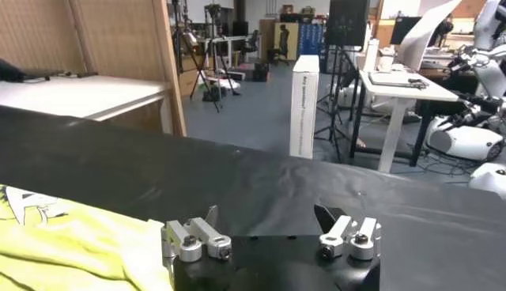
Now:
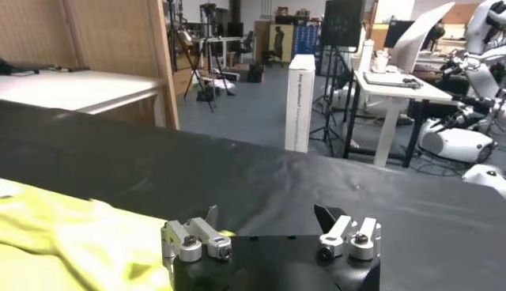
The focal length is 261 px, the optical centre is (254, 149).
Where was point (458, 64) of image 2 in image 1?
[467, 61]
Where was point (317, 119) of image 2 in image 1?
[323, 118]
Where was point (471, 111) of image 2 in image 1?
[479, 110]
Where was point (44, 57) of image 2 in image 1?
[54, 63]
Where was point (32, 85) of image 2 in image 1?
[44, 92]
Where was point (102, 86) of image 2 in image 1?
[110, 92]
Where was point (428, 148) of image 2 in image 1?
[436, 146]
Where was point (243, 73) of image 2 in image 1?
[249, 73]
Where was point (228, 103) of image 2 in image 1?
[234, 104]
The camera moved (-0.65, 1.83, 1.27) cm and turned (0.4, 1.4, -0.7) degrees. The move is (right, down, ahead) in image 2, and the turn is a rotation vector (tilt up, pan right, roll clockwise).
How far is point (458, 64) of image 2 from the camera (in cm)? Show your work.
Same point in image 1: (467, 61)
Lens distortion: small
With the camera's turn undone = (467, 61) rotated by (-0.4, -1.4, 0.7) degrees = (457, 67)
Disparity in y = 67 − 64 = 3 px, too small to triangulate
Depth ≈ 200.1 cm
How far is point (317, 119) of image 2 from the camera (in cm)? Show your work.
Same point in image 1: (323, 118)
Lens distortion: small
With the camera's turn undone = (323, 118) rotated by (-0.4, -1.4, 0.7) degrees = (317, 121)
Disparity in y = 121 − 119 = 2 px, too small to triangulate
Depth ≈ 329.9 cm
